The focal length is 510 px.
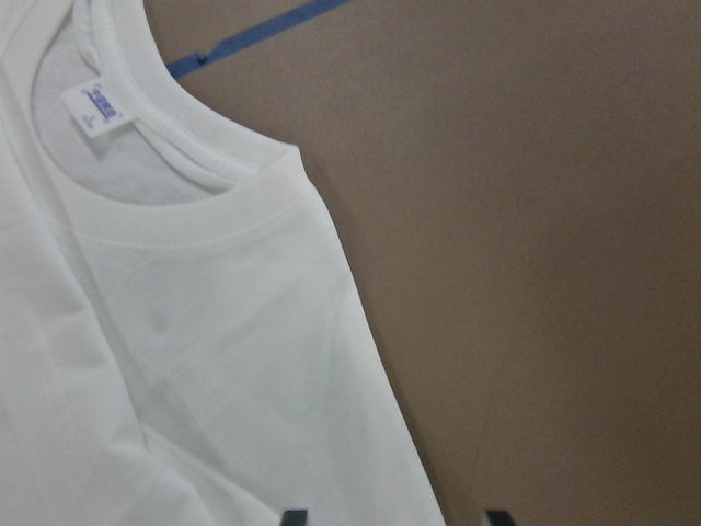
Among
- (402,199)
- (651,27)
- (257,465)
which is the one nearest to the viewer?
(257,465)

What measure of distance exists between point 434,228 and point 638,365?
0.352ft

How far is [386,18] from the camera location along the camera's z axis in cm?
27.0

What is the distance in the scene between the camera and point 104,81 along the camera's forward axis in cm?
25.9

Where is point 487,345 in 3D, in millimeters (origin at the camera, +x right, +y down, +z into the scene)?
(60, 37, 225)

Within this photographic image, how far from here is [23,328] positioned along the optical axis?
0.23 meters

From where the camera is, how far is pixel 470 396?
21.9cm

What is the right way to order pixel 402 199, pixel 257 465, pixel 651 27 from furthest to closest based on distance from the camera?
pixel 651 27
pixel 402 199
pixel 257 465

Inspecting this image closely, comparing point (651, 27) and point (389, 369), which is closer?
point (389, 369)

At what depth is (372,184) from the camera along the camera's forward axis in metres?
0.24

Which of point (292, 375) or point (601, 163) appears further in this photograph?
point (601, 163)

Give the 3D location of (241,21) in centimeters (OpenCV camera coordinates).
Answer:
(-5.9, -12.9, 27.1)

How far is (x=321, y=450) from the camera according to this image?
214 millimetres

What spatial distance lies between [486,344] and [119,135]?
0.20 m

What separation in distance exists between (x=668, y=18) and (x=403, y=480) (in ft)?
0.88

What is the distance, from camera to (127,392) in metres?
0.22

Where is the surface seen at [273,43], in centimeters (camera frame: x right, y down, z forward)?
(-4.1, -11.5, 26.7)

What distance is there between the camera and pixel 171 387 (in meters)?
0.22

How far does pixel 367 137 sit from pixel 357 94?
0.03m

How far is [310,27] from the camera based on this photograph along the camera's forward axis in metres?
0.27

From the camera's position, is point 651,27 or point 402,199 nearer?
point 402,199

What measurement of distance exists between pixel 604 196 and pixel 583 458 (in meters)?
0.12

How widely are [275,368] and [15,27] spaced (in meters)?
0.23
